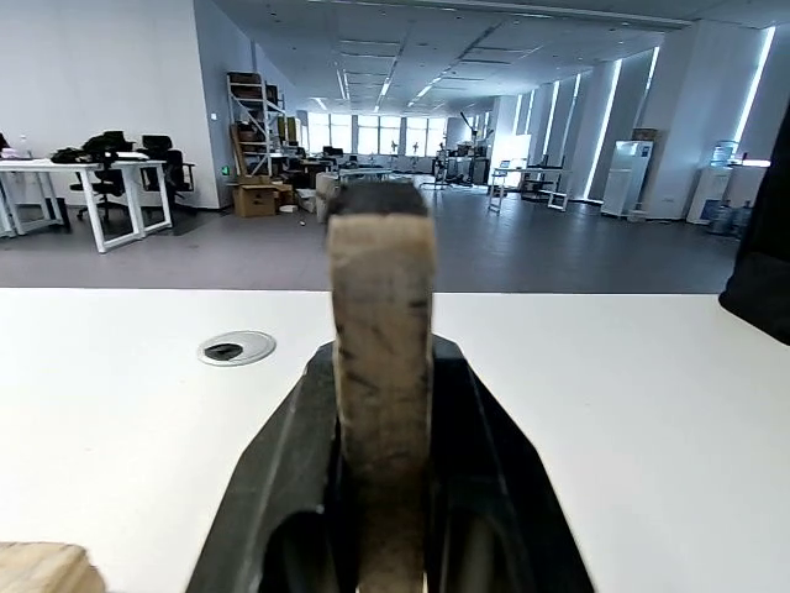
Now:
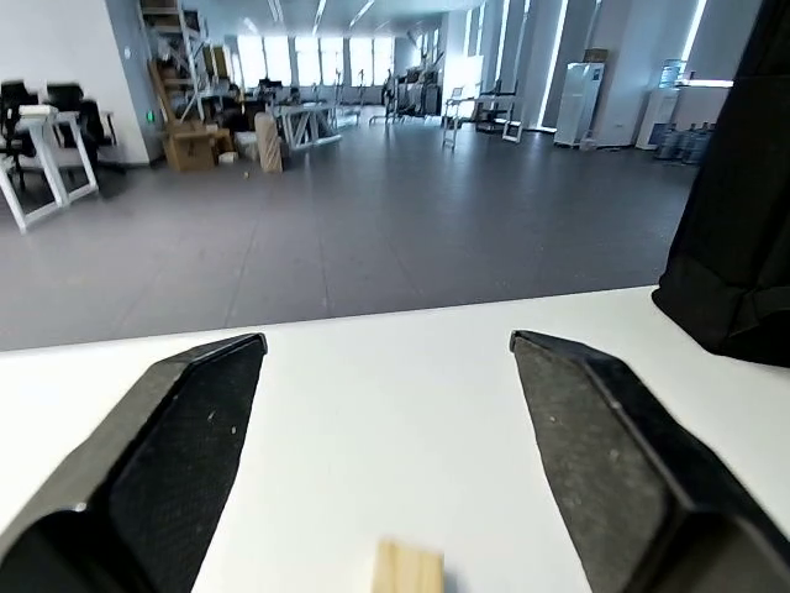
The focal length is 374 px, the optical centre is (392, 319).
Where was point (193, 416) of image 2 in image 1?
on the gripper
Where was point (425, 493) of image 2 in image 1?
hidden
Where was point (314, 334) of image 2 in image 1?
hidden
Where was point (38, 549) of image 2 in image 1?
on the gripper
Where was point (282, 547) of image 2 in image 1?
hidden
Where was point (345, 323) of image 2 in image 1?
hidden
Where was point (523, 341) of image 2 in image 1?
on the gripper
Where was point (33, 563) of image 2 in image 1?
on the gripper
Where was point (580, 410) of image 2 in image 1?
on the gripper
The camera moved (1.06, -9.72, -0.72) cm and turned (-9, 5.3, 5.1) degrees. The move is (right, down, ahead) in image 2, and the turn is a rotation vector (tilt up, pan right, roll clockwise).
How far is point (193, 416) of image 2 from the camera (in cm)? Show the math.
Match in image 1: it moves with the camera, so can't triangulate
Estimated depth: about 6.7 cm
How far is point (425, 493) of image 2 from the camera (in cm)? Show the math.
Match in image 1: hidden, so can't triangulate
Estimated depth: about 24.5 cm
